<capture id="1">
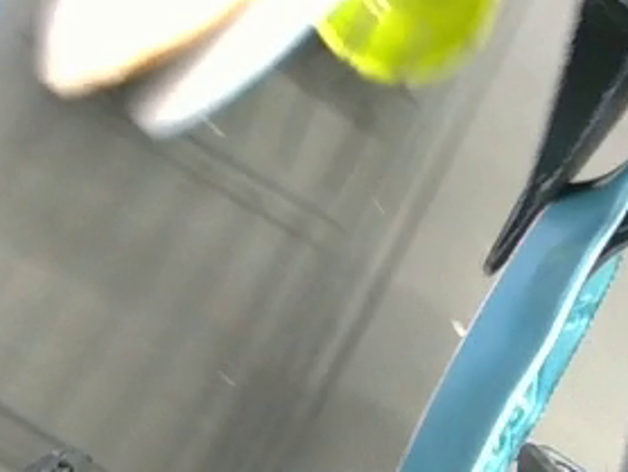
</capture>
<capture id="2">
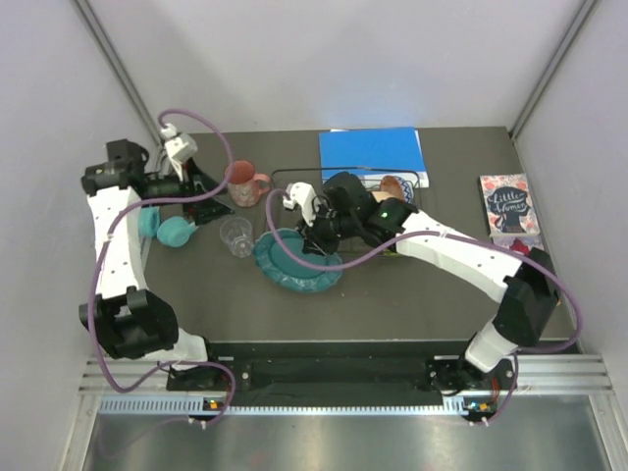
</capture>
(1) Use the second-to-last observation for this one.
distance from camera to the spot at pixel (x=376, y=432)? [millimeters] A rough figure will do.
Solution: about 457 millimeters
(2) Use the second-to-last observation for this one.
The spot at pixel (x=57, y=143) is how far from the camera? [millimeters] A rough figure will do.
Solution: about 481 millimeters
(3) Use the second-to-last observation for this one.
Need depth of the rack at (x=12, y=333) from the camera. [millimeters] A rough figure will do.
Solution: about 424 millimeters
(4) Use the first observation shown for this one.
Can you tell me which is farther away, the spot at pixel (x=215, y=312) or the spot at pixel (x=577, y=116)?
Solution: the spot at pixel (x=215, y=312)
